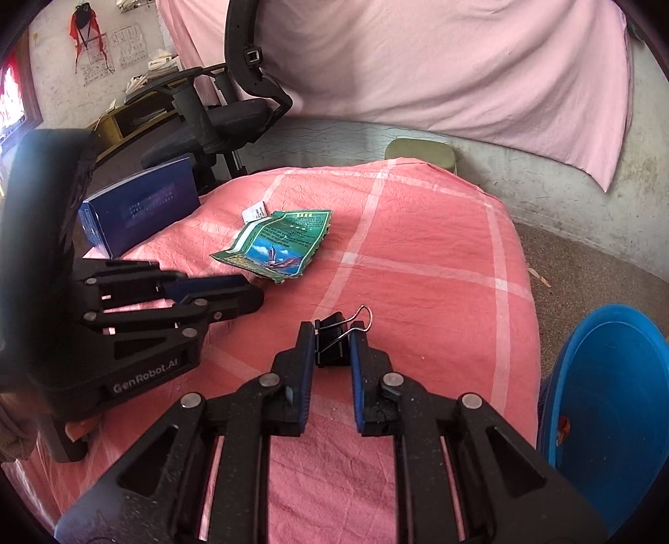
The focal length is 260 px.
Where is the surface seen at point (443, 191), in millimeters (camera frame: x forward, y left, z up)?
(199, -97, 65)

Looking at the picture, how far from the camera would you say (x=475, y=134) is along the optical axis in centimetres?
67.5

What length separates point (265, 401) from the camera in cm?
6.6

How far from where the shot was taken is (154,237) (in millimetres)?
220

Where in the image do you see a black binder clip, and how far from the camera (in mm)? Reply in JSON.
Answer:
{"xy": [332, 342], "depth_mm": 108}

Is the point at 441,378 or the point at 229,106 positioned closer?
the point at 441,378

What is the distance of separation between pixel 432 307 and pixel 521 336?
0.180ft

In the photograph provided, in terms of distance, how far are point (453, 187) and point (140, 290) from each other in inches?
10.07

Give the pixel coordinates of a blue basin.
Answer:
(615, 401)

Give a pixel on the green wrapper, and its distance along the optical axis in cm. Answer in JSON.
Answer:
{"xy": [278, 245], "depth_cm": 17.7}

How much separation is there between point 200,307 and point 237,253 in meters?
0.067

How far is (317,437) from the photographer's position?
0.288ft

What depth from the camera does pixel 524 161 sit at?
2.155 ft

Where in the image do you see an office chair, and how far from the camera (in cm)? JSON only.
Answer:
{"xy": [218, 113], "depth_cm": 66.9}

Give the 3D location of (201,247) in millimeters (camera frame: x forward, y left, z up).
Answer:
(196, 108, 16)

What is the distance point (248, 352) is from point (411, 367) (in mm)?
81

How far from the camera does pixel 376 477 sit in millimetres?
72

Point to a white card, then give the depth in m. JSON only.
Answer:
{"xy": [254, 212], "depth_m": 0.222}

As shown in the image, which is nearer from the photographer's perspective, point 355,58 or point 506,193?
point 355,58

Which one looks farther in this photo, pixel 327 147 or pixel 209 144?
pixel 327 147

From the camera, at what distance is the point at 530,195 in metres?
0.731

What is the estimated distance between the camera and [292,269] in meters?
0.164
